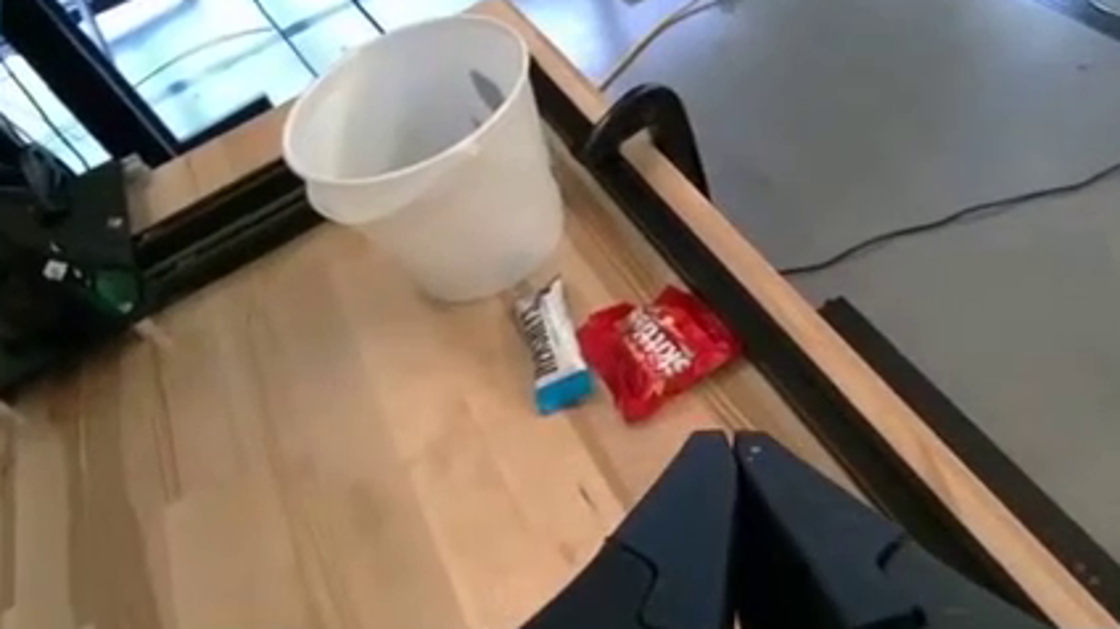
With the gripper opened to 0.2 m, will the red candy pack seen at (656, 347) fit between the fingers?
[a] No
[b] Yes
b

